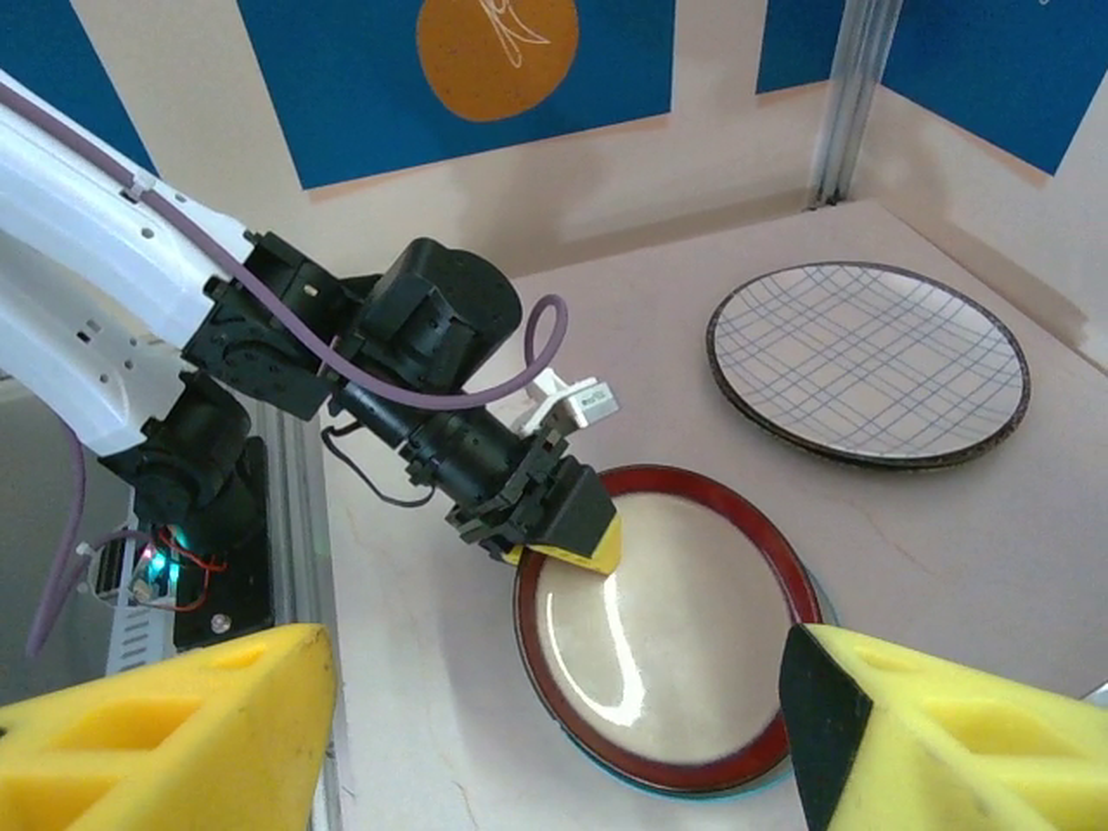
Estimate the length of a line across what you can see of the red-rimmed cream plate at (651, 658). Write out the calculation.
True size ≈ 19.3 cm
Edge pixels: (573, 740), (777, 532)
Size in the image = √((777 − 573)² + (740 − 532)²) = 291 px
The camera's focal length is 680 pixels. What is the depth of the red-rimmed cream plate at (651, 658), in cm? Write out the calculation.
Distance from the camera = focal length × true size ÷ size in the image = 680 × 19.3 ÷ 291 = 45.1 cm
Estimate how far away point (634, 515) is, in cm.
47.2
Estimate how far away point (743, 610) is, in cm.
44.7
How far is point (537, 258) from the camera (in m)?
0.847
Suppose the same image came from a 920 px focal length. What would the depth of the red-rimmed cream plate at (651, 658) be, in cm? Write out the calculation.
Distance from the camera = focal length × true size ÷ size in the image = 920 × 19.3 ÷ 291 = 61.0 cm
